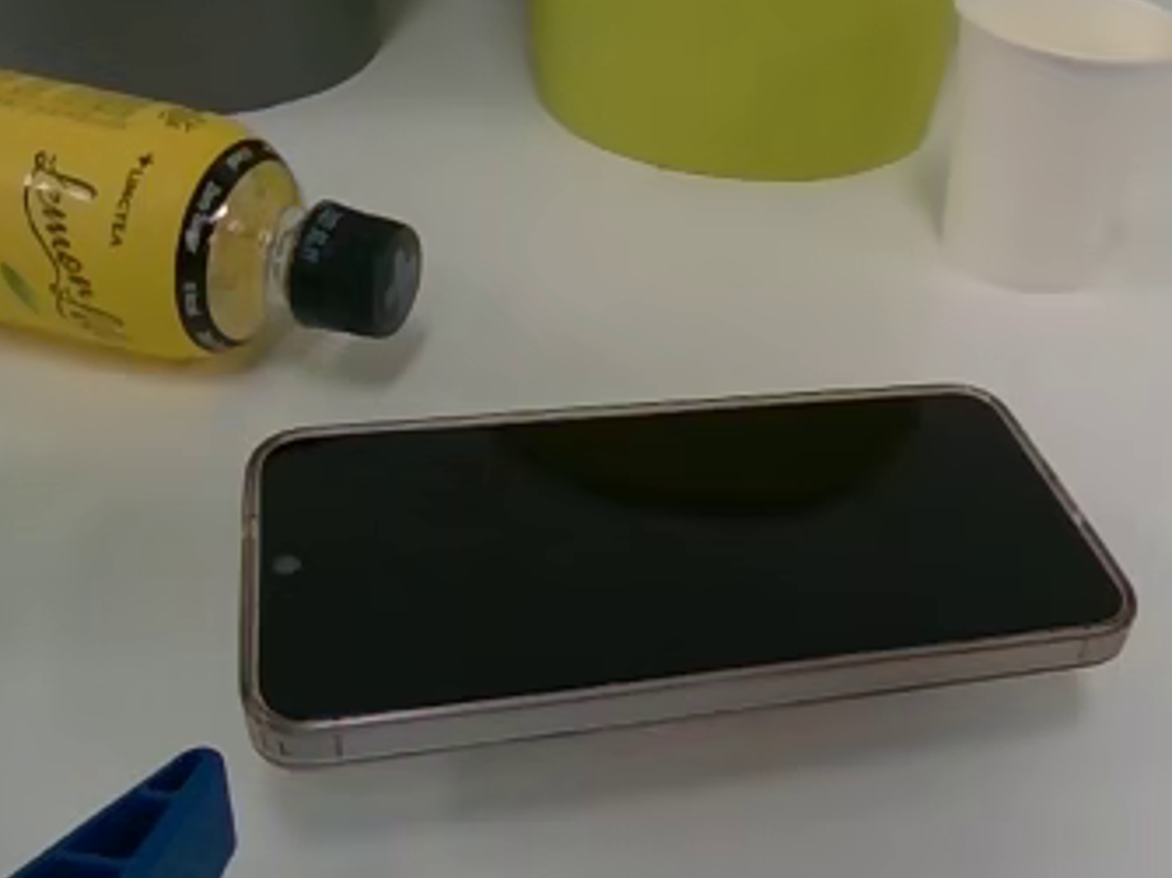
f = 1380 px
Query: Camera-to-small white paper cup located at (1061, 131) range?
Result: About 39.8 centimeters.
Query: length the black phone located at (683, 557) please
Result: About 16.3 centimeters.
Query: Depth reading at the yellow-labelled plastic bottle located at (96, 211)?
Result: About 32.0 centimeters.
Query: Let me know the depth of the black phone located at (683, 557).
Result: About 25.8 centimeters.
